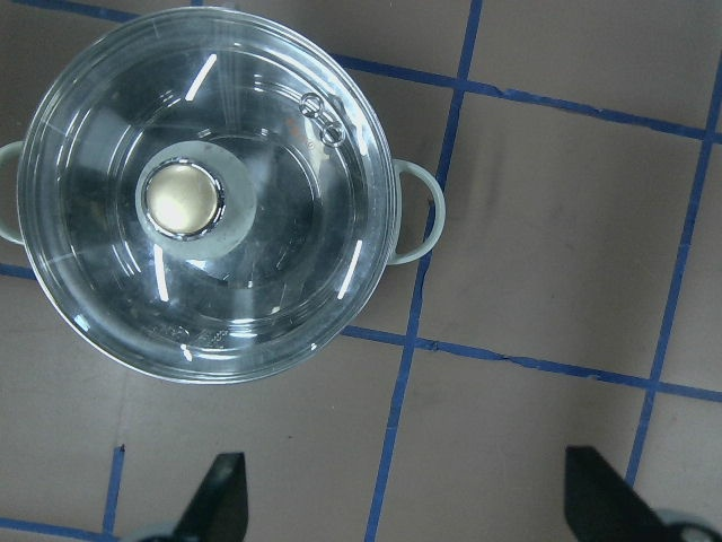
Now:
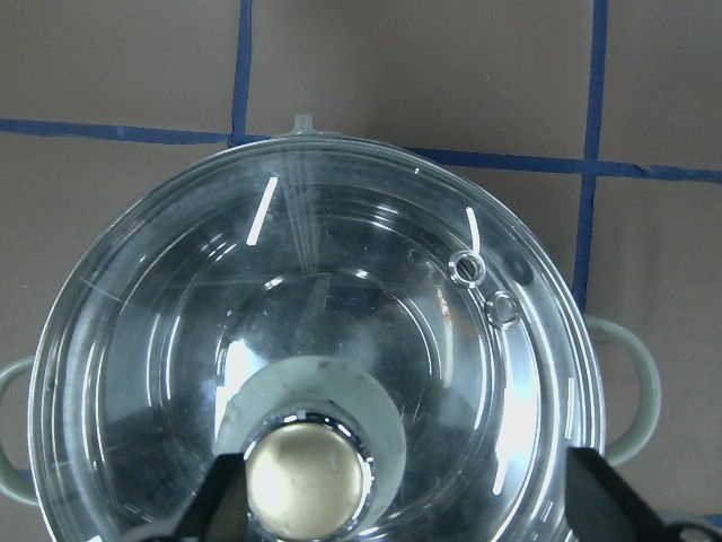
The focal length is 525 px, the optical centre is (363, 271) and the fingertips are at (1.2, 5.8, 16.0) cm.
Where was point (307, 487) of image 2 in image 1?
[182, 199]
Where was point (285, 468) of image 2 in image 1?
[171, 187]
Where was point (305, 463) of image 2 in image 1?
[183, 185]
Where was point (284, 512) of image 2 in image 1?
[167, 212]
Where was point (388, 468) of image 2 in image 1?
[243, 217]
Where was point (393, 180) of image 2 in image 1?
[275, 45]
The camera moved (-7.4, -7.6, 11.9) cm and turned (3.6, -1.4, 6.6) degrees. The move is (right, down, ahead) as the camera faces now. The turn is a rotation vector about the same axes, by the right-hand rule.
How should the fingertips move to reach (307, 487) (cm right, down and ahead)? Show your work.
Same point in image 1: (182, 199)
Lens distortion: small
Without the rotation = (182, 199) rotated by (-3.6, 1.4, -6.6) degrees = (192, 253)
Parallax in y = 253 - 487 = -234 px
Pixels from centre = 253 - 271 = -18 px
Depth = (focal length * move down - pixels from centre * move ahead) / parallax = (525 * (-7.6) - (-18) * 11.9) / (-234) = (-3990 - (-214.2)) / (-234) = -3775.8 / (-234) = 16.1 cm
Right of the camera = (x - centre x) * depth / focal length = (307 - 363) * 16.1 / 525 = -1.7 cm
Down from the camera = (y - centre y) * depth / focal length = (487 - 271) * 16.1 / 525 = 6.6 cm
From the fingertips = (right, down, depth) - fingertips = (-1.7, 6.6, 16.1) - (1.2, 5.8, 16.0) = (-2.9, 0.8, 0.1) cm
Between the fingers? maybe
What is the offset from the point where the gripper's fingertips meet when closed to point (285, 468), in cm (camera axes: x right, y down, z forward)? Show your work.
Same point in image 1: (171, 187)
Lens distortion: small
Without the rotation = (171, 187) rotated by (-3.6, 1.4, -6.6) degrees = (180, 243)
Parallax in y = 243 - 468 = -225 px
Pixels from centre = 243 - 271 = -28 px
Depth = (focal length * move down - pixels from centre * move ahead) / parallax = (525 * (-7.6) - (-28) * 11.9) / (-225) = (-3990 - (-333.2)) / (-225) = -3656.8 / (-225) = 16.3 cm
Right of the camera = (x - centre x) * depth / focal length = (285 - 363) * 16.3 / 525 = -2.4 cm
Down from the camera = (y - centre y) * depth / focal length = (468 - 271) * 16.3 / 525 = 6.1 cm
From the fingertips = (right, down, depth) - fingertips = (-2.4, 6.1, 16.3) - (1.2, 5.8, 16.0) = (-3.6, 0.3, 0.3) cm
Between the fingers? maybe
